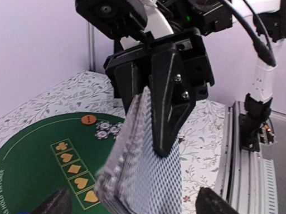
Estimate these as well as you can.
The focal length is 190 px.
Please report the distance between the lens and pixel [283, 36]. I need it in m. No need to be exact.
0.32 metres
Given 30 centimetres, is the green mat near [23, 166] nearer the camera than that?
no
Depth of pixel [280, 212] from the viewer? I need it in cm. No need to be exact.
32 centimetres
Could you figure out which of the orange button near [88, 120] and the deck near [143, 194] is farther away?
the orange button
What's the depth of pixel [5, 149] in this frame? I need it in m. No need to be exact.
0.43 metres
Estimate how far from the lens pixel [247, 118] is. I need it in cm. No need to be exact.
54 centimetres
